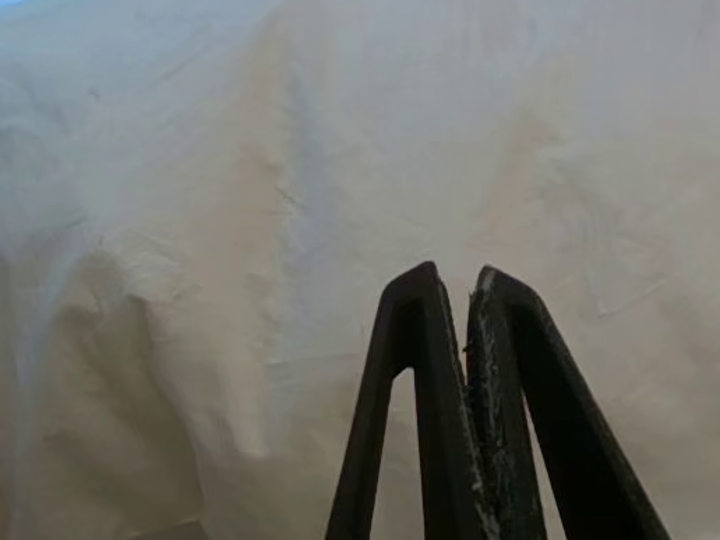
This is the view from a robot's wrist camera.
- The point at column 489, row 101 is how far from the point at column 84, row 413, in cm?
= 26.9
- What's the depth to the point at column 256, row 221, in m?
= 0.435
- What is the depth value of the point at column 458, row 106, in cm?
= 42.3
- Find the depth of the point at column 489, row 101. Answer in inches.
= 16.6
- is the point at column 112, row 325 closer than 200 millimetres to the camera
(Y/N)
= N.
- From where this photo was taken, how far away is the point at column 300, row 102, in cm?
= 43.6
